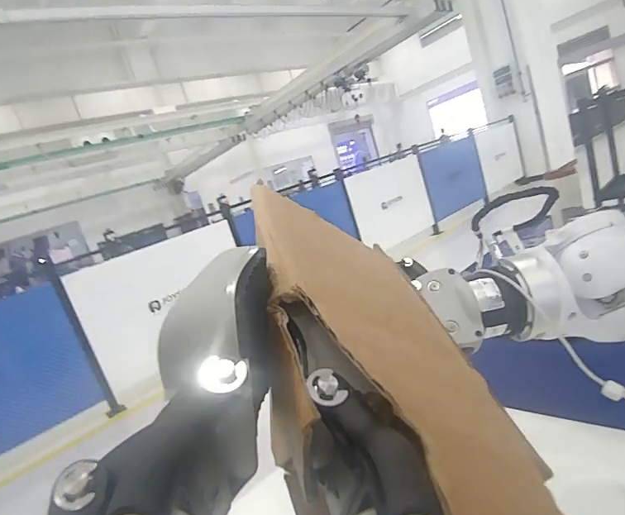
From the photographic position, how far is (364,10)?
605.4cm

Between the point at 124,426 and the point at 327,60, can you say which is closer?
the point at 124,426

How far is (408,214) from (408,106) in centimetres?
320.0

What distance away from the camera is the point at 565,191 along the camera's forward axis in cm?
103.3

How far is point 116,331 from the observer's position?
2875 millimetres

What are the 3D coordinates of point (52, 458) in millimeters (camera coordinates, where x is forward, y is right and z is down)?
(2397, -1757, 1355)

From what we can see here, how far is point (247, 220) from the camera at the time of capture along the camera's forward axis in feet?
11.645

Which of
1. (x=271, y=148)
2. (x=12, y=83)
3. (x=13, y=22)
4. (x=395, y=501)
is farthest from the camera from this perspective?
(x=271, y=148)

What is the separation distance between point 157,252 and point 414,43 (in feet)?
19.838

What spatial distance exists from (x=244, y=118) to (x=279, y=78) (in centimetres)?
122.4

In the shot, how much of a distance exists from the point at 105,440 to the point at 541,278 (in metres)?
2.895

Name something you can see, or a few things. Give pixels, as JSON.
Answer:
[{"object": "cardboard", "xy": [393, 364]}]

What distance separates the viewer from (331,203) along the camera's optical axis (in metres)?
4.204

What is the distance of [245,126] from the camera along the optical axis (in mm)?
6726

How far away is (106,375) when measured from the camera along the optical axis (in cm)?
282.3

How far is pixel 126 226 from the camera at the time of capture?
5.645 metres

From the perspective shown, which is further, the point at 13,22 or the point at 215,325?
the point at 13,22

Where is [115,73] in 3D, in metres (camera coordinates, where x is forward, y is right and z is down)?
(5.374, -2.721, -2.559)
